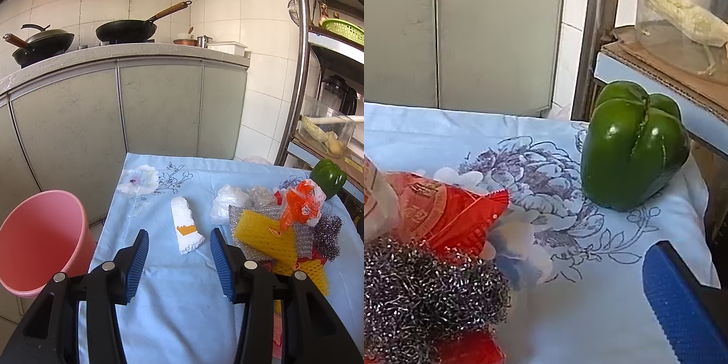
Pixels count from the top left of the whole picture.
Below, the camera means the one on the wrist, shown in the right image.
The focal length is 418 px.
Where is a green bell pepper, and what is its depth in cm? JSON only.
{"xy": [633, 146], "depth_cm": 26.6}
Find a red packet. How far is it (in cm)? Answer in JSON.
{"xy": [444, 209], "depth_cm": 24.8}
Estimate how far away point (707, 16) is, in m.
0.457
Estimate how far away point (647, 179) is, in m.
0.271
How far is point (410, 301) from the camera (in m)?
0.165
